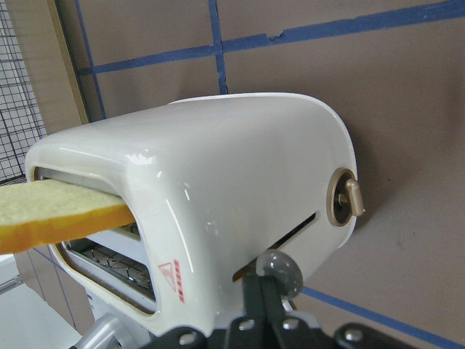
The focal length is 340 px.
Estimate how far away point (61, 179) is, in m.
0.236
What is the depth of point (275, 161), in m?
0.185
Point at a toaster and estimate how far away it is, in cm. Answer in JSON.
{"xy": [223, 178], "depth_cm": 16.2}
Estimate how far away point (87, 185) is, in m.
0.211
